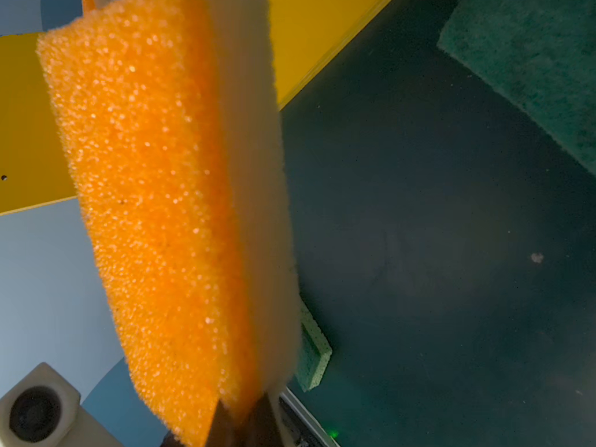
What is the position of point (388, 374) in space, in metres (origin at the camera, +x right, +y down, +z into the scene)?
(0.070, 0.113, 0.346)

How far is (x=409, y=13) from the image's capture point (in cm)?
23.5

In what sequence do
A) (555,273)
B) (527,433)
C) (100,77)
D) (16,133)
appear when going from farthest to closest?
1. (16,133)
2. (527,433)
3. (555,273)
4. (100,77)

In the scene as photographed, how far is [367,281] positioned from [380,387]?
9.1 centimetres

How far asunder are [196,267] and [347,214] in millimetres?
264

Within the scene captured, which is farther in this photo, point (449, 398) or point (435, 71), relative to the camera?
point (449, 398)

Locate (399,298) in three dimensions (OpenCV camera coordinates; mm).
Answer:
(72, 50, 309)

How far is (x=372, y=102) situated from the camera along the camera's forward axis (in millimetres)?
277

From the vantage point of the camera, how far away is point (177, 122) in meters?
0.066

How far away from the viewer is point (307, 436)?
0.506m

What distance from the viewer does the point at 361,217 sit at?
0.321 m

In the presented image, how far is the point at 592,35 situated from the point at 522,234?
95mm

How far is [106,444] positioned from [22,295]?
0.520 metres

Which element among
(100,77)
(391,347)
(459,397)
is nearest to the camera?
(100,77)

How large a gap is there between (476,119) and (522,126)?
23 millimetres

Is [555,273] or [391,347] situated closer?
[555,273]

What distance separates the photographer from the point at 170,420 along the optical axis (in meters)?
0.112

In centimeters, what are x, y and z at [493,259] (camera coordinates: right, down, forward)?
(10.5, 1.7, 23.8)

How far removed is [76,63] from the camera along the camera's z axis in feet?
0.277

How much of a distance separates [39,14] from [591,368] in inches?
27.16

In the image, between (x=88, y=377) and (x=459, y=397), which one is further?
(x=88, y=377)

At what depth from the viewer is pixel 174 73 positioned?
6.3cm

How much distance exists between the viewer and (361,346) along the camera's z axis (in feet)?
1.214
